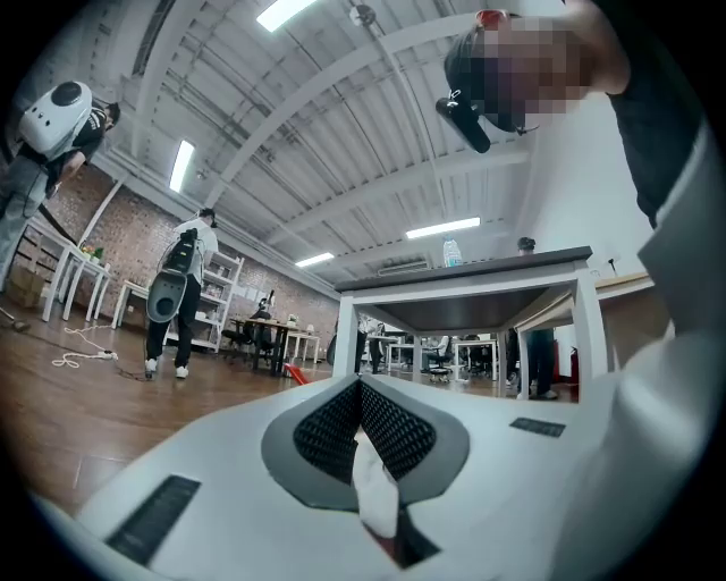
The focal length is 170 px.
Looking at this photo, what's the depth of the surface at (478, 251)?
Around 4.2 meters.
For this image, is the surface at (464, 219) less than 6 meters away from the camera? Yes or no?
Yes
From the surface at (289, 180), how far is the surface at (306, 373)?
Close to 3.5 meters.
how far away is the surface at (256, 163) from the camera in this shot
Roughly 2.2 meters from the viewpoint.
Distance, the surface at (427, 175) to the surface at (478, 251)?
It's about 3.1 meters.
